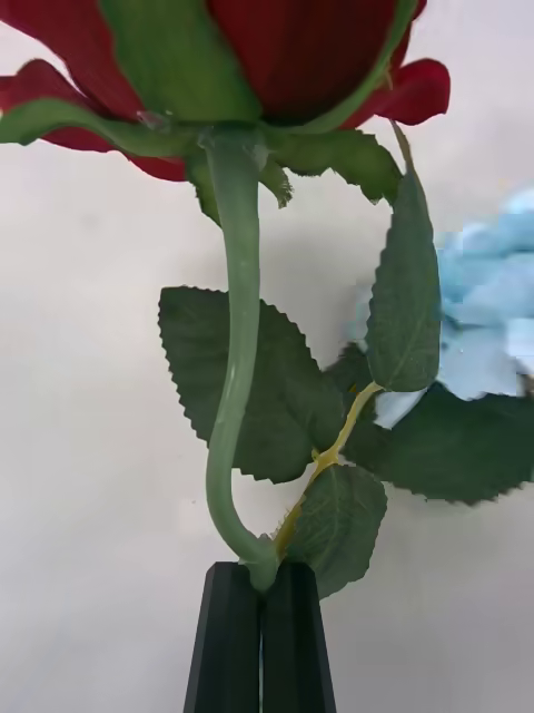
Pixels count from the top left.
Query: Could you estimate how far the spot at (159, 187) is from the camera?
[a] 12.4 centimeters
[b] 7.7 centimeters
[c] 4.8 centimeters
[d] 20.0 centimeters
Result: d
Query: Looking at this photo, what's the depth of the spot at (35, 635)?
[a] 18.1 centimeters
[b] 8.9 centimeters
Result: a
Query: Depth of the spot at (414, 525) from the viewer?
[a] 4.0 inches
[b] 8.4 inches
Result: b
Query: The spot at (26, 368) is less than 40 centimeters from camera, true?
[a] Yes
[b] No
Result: a
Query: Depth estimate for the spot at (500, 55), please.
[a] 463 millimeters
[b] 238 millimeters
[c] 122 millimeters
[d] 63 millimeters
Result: b
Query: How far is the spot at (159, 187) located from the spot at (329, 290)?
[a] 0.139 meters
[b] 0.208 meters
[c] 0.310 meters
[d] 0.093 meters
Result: d
